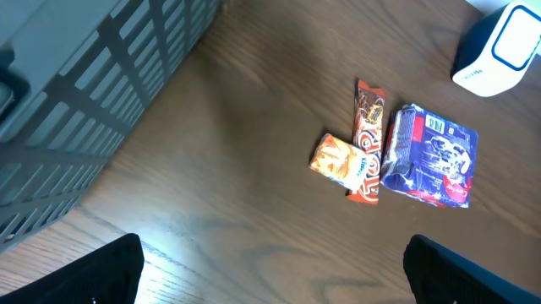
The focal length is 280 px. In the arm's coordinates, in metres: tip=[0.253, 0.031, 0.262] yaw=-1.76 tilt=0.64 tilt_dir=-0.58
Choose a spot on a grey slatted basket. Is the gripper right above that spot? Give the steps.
Grey slatted basket: pixel (64, 131)
Going straight down, the gripper lands at: (213, 204)
Offset right in the picture ≈ -0.107 m
Offset up in the picture ≈ 0.055 m
Picture right, in the arm's axes = (cos(yaw), sin(yaw)) = (cos(-1.76), sin(-1.76)) = (-0.188, -0.982)
Picture up, in the arm's axes = (-sin(yaw), cos(yaw)) = (0.982, -0.188)
Move = offset right × picture right + offset up × picture up = -0.107 × (-0.188, -0.982) + 0.055 × (0.982, -0.188) = (0.074, 0.095) m
New position = tip + move = (0.253, 0.031) + (0.074, 0.095) = (0.327, 0.126) m
Distance to move = √(0.074² + 0.095²) = 0.120 m
Lined up (within 0.02 m)? 0.120 ≥ 0.02, so no
